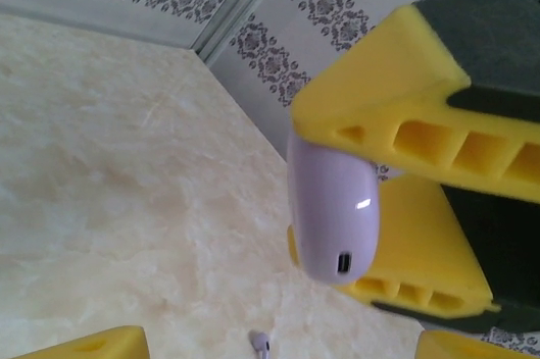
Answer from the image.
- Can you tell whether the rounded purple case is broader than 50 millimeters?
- No.
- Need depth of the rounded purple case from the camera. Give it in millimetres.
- About 95 millimeters.
